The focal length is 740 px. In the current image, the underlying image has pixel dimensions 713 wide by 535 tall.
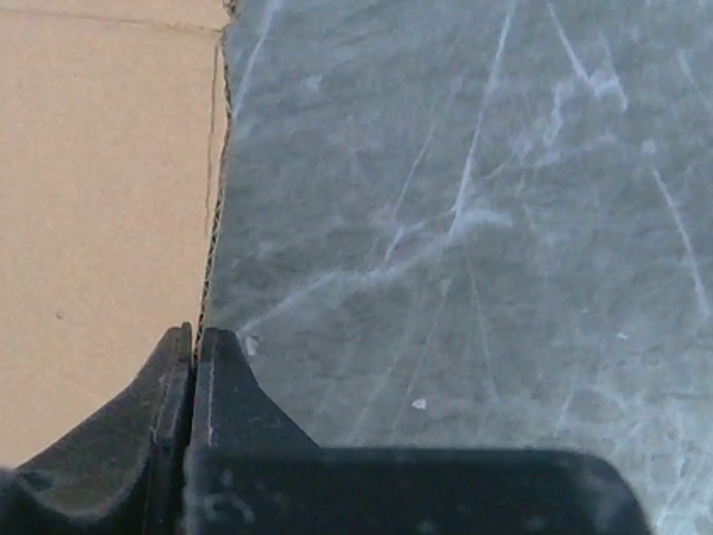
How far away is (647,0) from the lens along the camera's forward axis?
30.0 centimetres

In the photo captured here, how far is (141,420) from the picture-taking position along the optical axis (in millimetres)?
90

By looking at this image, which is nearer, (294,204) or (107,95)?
(107,95)

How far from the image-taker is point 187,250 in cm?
17.1

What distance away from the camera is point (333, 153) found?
1.072ft

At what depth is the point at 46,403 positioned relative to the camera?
0.20 m

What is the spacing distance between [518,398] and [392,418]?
48 mm

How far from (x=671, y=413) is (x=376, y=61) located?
0.592 feet

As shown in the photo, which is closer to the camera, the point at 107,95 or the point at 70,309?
the point at 107,95

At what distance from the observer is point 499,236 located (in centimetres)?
29.8

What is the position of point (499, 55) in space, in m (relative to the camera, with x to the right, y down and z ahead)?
(0.057, -0.087, 0.313)

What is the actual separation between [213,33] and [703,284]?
19.8 centimetres

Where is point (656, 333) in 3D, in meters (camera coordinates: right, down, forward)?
(0.102, 0.023, 0.275)

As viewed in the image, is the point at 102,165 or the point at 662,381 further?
the point at 662,381

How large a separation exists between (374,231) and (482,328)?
0.194 ft

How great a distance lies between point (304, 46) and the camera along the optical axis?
0.34 m

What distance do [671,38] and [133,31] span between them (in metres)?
0.21

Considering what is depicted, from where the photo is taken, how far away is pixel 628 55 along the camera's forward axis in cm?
29.8

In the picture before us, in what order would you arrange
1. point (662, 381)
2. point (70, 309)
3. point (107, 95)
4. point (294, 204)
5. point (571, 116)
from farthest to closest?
point (294, 204) > point (571, 116) > point (662, 381) > point (70, 309) > point (107, 95)

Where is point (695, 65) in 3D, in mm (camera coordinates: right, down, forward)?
(121, -74, 290)

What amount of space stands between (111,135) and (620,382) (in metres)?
0.20

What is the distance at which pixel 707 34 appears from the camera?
0.29 metres

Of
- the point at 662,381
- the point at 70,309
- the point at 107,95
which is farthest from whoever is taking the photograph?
the point at 662,381
